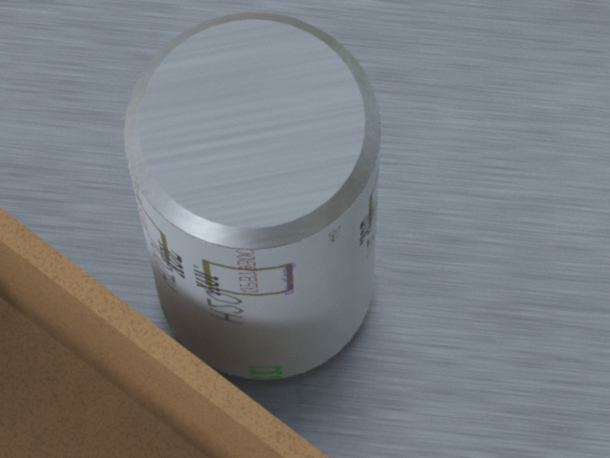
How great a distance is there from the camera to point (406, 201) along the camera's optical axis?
0.697 metres

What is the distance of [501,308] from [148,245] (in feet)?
0.398

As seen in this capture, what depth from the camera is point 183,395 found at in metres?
0.616

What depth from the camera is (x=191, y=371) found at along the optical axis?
23.63 inches

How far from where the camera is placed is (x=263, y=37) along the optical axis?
1.912 feet

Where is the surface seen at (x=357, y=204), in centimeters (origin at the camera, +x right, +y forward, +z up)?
(1.4, 57.7, 0.6)

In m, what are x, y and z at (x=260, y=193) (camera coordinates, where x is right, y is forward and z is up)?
(-0.011, 0.567, 0.009)

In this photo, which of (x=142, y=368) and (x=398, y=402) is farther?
(x=398, y=402)

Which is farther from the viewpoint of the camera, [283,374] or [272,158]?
[283,374]

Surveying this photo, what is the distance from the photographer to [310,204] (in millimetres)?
566

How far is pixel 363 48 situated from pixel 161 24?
0.214 ft

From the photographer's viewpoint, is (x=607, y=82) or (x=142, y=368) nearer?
(x=142, y=368)

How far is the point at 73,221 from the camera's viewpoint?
0.696 m

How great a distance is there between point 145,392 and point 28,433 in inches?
1.70

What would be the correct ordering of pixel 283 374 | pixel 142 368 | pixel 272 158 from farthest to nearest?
pixel 283 374
pixel 142 368
pixel 272 158

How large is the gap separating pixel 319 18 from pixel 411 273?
9.1 centimetres

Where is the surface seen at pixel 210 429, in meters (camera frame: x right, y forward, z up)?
(-0.027, 0.630, -0.056)

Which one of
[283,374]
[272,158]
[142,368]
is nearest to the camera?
[272,158]

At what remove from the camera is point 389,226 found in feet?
2.278

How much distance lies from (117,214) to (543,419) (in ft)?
0.477

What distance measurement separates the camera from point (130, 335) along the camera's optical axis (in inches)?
23.78

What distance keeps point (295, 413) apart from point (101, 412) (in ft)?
0.190

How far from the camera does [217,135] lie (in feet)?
1.880
